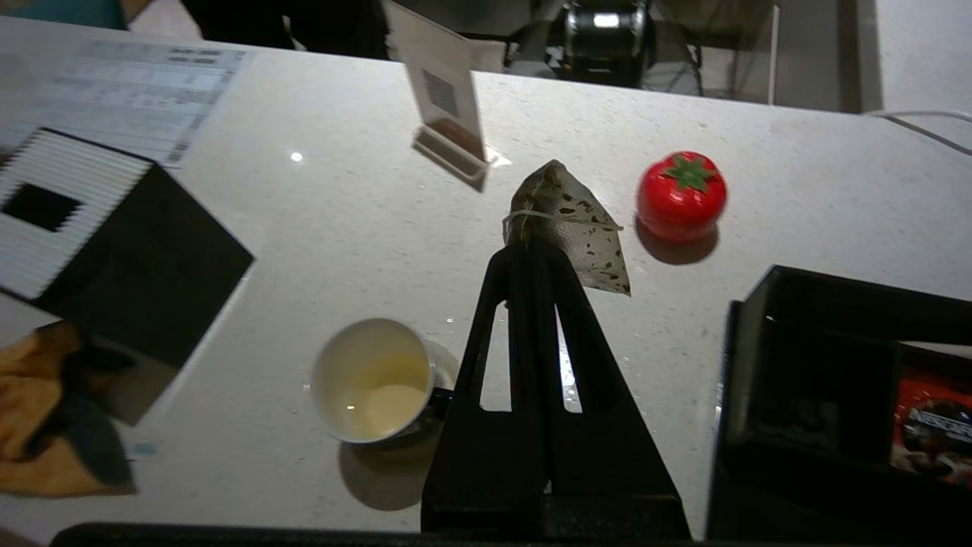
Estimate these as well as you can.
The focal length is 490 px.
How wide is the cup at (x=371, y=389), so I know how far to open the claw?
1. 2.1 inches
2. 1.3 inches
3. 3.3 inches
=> 3.
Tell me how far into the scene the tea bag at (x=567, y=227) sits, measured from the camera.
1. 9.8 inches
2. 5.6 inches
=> 2.
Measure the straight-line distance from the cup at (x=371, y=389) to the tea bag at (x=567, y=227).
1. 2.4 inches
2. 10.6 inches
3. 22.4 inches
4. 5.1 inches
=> 2.
